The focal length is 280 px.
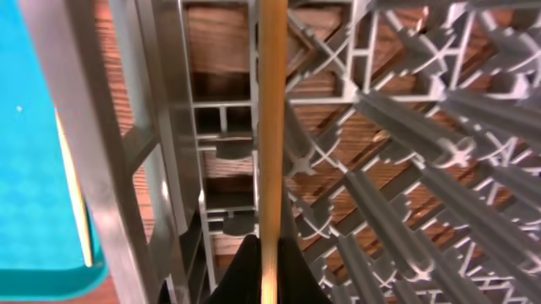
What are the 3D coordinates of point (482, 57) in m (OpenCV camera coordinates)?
(0.124, -0.054, 0.157)

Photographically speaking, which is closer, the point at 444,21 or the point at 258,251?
the point at 258,251

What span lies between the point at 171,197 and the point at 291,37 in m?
0.10

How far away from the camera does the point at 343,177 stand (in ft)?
0.58

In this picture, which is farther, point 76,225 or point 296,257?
point 76,225

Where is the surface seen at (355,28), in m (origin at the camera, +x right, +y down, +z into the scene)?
(0.046, -0.064, 0.143)

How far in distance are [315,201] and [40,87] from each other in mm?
179

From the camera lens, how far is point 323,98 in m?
0.16

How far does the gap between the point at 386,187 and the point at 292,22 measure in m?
0.13

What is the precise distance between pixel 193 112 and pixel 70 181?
0.10 meters

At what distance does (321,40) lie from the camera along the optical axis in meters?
0.14

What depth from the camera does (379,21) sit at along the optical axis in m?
0.14

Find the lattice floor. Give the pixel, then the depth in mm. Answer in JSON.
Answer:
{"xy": [406, 127], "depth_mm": 106}

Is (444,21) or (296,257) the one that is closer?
(296,257)

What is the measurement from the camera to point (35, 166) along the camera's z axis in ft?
0.57

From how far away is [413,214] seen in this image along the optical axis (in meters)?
0.21

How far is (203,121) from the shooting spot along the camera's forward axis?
158 millimetres

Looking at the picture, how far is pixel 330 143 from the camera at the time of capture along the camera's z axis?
0.514 ft
